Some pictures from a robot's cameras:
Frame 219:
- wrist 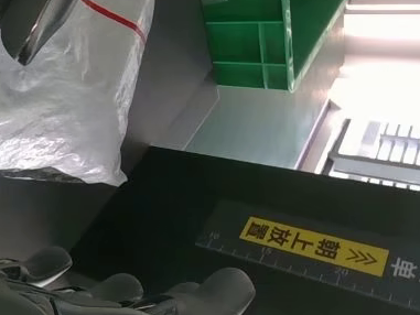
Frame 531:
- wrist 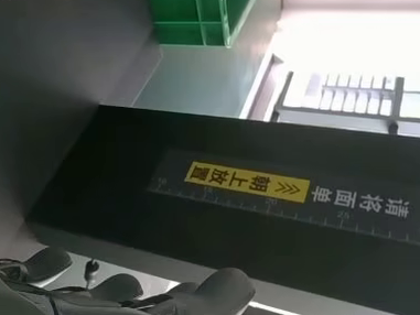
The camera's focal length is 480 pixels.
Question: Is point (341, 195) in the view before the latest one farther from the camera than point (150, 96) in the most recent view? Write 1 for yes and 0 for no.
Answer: 0

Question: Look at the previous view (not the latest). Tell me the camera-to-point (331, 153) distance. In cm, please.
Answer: 417.6

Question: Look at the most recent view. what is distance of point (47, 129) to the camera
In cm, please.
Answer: 38.4

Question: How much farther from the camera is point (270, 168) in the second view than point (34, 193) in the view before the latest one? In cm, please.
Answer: 6.1

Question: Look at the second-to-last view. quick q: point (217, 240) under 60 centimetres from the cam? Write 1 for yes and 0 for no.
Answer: 1

